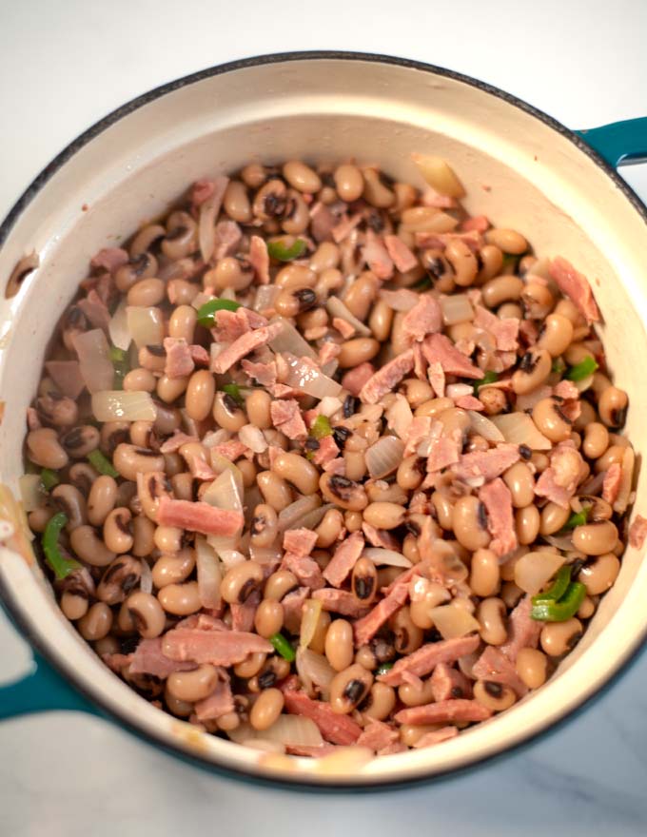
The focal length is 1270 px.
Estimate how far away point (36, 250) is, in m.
0.383
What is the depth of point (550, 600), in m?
0.377
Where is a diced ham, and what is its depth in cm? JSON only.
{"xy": [212, 646], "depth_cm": 37.4}
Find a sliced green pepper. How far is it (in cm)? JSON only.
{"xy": [54, 550], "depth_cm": 37.5}
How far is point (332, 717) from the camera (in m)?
0.372
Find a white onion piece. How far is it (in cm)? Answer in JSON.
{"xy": [207, 574], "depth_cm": 38.4}
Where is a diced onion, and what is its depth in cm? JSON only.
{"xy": [124, 406], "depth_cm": 40.1}
